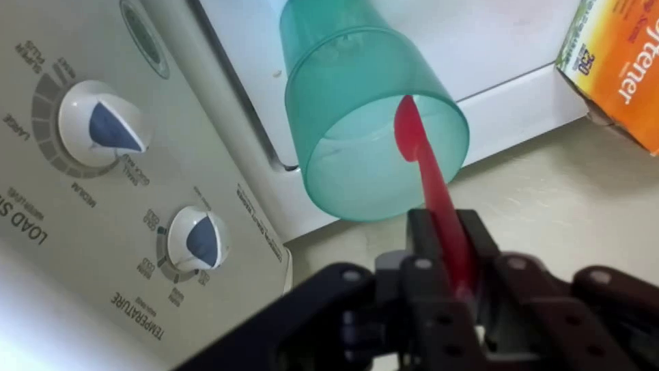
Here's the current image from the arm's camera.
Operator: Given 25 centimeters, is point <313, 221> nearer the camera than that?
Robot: no
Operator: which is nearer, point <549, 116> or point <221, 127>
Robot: point <221, 127>
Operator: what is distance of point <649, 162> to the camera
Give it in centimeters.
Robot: approx. 51.7 centimeters
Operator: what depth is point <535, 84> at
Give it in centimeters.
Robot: approx. 44.2 centimeters
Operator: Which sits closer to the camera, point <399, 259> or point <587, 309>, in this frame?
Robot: point <587, 309>
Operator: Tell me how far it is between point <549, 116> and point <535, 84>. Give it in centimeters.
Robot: approx. 5.2 centimeters
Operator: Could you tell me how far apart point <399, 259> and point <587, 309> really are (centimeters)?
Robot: approx. 5.3 centimeters
